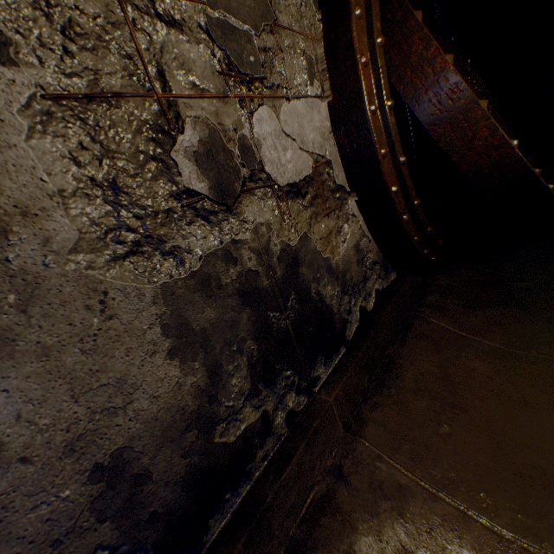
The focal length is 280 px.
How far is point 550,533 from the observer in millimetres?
1120

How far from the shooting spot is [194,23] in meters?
1.03

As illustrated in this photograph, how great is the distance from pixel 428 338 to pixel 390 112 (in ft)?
5.21

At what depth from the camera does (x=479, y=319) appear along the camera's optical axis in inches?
90.1

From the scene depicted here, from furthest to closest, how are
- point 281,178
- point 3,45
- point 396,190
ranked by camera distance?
1. point 396,190
2. point 281,178
3. point 3,45

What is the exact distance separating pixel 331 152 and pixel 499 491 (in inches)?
77.4

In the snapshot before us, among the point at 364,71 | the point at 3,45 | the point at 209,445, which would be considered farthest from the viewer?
the point at 364,71

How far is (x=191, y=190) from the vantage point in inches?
39.7

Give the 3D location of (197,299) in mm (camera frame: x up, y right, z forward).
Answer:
(-84, -289, 1011)

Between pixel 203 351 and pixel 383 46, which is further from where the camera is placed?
pixel 383 46

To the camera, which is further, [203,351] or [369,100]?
[369,100]

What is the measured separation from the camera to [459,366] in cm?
189

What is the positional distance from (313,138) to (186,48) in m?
0.82

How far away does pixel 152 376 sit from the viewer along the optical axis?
0.88 m

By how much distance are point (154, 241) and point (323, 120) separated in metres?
1.35

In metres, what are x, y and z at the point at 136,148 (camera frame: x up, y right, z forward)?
(0.40, -0.44, 0.87)

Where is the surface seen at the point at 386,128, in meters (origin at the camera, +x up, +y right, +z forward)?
(0.94, 0.69, 1.75)

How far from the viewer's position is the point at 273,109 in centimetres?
136

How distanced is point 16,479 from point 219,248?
0.82m

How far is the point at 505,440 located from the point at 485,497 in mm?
366

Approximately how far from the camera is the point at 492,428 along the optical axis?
4.99 feet

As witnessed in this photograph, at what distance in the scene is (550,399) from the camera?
5.30 ft

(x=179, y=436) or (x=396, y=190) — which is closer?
(x=179, y=436)
